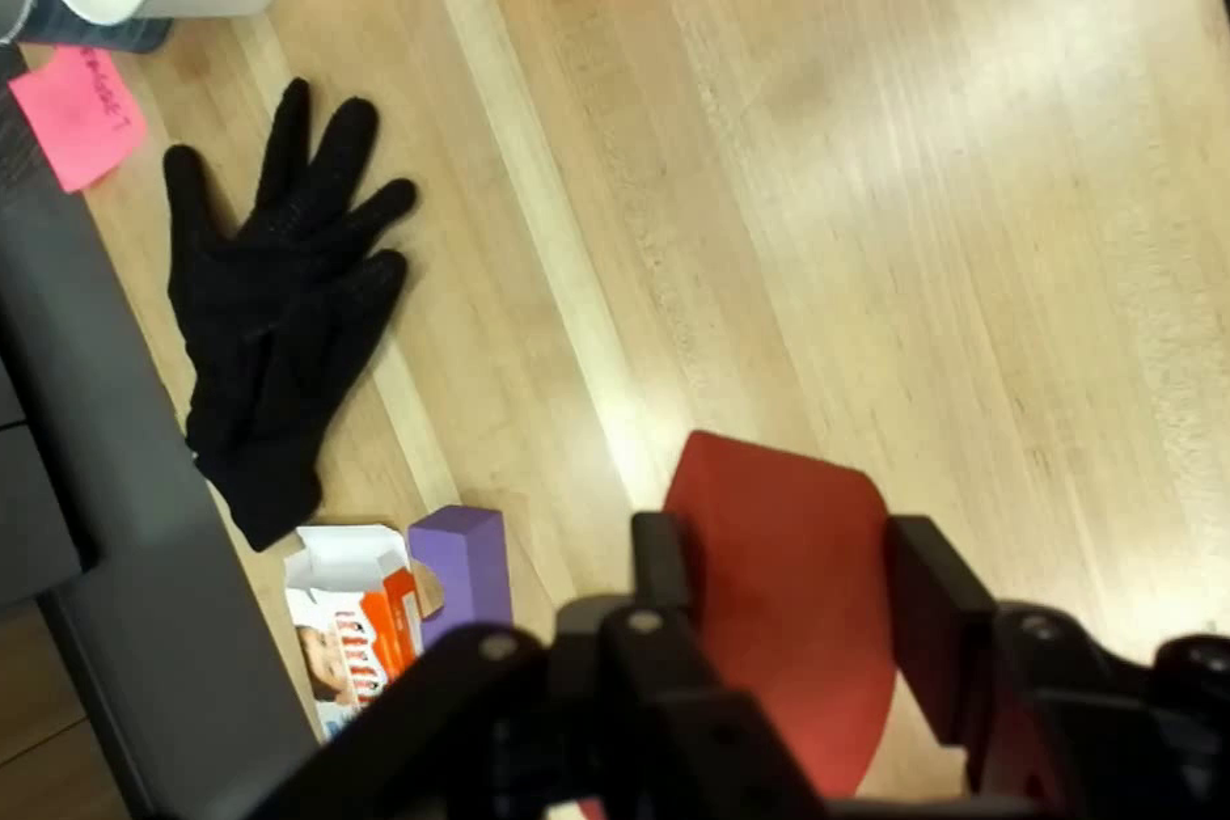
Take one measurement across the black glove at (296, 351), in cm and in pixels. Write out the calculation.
Actual size ≈ 24.8 cm
Edges: (286, 88), (304, 522)
Size in pixels = √((304 − 286)² + (522 − 88)²) = 434 px
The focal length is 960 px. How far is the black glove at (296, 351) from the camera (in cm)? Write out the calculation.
Depth = focal length × actual size / size in pixels = 960 × 24.8 / 434 = 54.9 cm
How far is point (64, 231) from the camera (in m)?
2.262
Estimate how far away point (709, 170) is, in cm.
42.1
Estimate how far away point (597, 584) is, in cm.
51.9
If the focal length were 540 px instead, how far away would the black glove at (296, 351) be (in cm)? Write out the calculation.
Depth = focal length × actual size / size in pixels = 540 × 24.8 / 434 = 30.9 cm
